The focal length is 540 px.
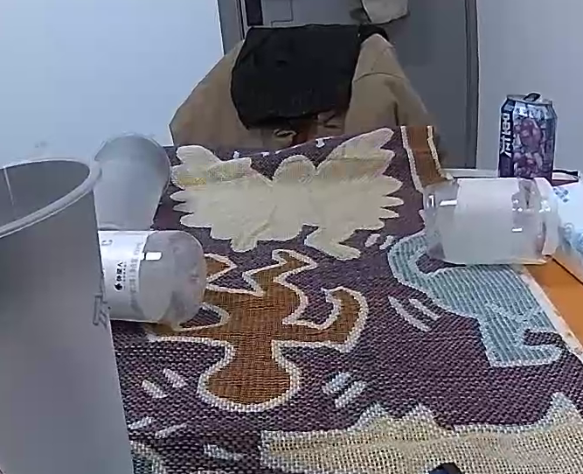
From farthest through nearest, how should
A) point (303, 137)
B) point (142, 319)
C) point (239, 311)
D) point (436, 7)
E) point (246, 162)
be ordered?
point (436, 7) > point (303, 137) > point (246, 162) > point (239, 311) > point (142, 319)

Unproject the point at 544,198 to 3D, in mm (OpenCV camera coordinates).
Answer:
(195, -34, 379)

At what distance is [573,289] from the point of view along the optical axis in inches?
15.60

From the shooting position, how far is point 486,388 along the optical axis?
0.286 m

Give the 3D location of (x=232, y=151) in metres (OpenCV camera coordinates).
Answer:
(-0.072, -0.107, 0.664)

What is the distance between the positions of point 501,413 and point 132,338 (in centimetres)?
23.6

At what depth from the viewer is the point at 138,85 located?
1.786 m

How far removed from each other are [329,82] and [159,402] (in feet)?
2.870

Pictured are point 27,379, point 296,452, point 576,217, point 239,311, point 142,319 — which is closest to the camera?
point 27,379

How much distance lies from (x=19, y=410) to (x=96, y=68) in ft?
5.955

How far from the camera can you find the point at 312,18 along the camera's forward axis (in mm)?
1734

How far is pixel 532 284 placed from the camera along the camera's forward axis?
392mm

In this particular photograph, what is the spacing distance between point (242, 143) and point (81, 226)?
1.032 metres

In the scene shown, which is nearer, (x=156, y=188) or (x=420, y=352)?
(x=420, y=352)

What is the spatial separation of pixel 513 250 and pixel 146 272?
27.3 cm

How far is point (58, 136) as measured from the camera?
1.827 meters

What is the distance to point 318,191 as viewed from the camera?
0.585 meters

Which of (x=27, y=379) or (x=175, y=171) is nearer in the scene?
(x=27, y=379)

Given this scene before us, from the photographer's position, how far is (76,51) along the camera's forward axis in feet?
5.633

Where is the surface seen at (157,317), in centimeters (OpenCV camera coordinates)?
(-8.6, 5.2, 33.8)

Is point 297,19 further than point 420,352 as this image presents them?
Yes

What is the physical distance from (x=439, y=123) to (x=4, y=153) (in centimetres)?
162.5

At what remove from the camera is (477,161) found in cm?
196.1
